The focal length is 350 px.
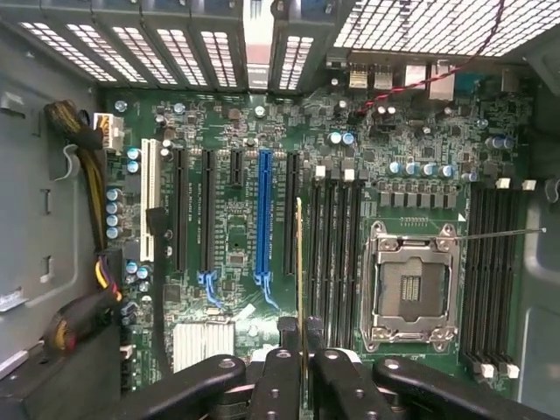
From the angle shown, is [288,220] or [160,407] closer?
[160,407]

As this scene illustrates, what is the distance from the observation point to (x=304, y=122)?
0.841 feet

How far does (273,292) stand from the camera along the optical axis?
0.263 meters

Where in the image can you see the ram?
[300,263]

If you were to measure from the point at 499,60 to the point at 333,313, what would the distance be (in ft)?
0.693

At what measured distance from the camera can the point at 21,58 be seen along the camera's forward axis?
16.8 centimetres

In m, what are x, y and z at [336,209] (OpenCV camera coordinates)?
(0.043, -0.004, 0.260)

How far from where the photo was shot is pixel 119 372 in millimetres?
235

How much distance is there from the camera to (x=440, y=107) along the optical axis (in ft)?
0.814

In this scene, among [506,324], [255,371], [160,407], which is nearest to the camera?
[160,407]

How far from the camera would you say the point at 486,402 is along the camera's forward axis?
0.271 ft

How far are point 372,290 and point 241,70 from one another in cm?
18.4

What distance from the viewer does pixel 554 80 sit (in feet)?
0.689

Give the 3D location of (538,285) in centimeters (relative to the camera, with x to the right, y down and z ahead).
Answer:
(19.8, 5.5, 26.0)

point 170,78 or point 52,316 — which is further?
point 170,78

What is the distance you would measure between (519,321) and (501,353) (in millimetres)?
29

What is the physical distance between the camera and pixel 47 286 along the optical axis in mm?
197

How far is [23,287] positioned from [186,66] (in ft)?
0.490

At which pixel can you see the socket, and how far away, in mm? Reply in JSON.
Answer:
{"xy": [411, 285], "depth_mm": 267}
